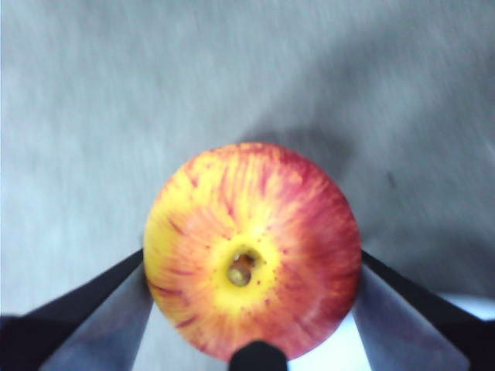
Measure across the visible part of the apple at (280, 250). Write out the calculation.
Physical size ≈ 6.2 cm
Opposite edges: (144, 254), (359, 248)
Apparent size = √((359 − 144)² + (254 − 248)²) = 215 px
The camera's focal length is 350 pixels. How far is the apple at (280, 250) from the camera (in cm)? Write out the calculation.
Depth = focal length × physical size ÷ apparent size = 350 × 6.2 ÷ 215 = 10.1 cm
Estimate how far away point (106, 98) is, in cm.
15.7
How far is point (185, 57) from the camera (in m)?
0.153
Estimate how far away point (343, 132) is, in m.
0.151
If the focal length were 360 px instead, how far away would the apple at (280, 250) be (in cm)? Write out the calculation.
Depth = focal length × physical size ÷ apparent size = 360 × 6.2 ÷ 215 = 10.4 cm
